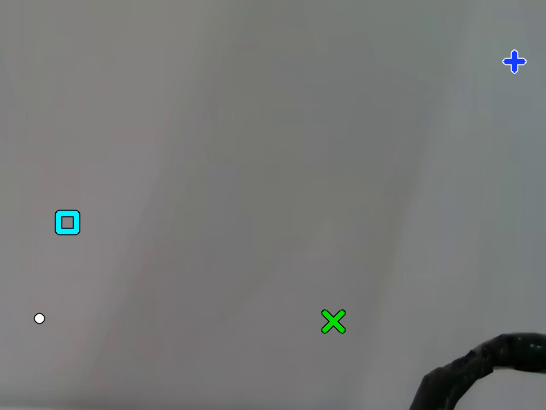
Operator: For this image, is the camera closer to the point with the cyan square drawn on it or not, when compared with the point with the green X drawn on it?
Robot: Yes.
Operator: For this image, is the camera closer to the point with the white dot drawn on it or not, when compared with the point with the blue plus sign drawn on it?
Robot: Yes.
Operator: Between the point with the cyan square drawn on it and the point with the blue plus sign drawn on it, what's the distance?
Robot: 49.3 cm.
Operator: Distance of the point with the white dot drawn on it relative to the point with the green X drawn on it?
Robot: 28.0 cm.
